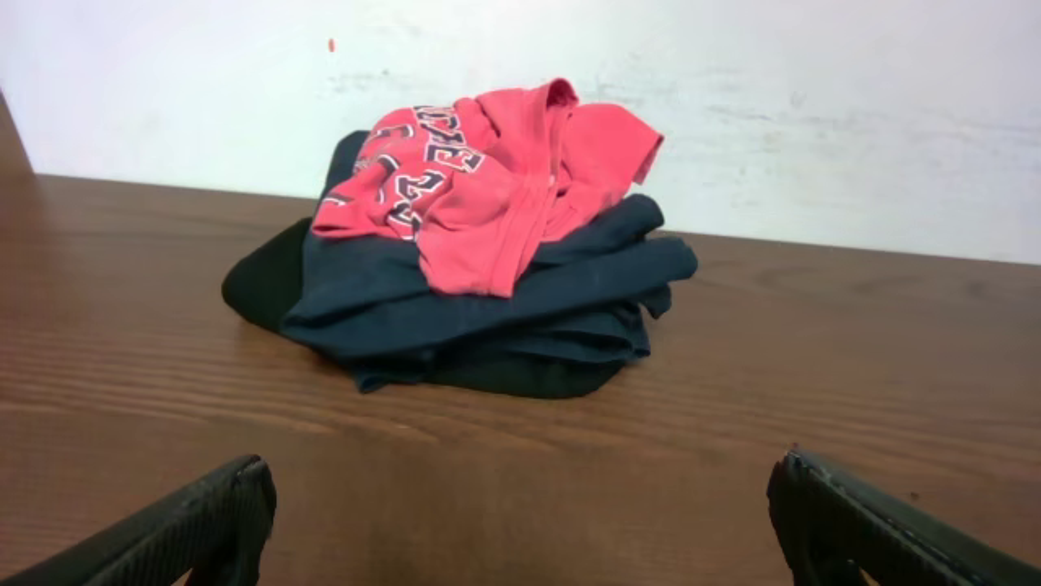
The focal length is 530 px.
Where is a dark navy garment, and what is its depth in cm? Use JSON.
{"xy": [392, 327], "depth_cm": 32.4}
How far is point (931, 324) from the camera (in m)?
0.496
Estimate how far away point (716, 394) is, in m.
0.381
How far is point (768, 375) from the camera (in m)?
0.406
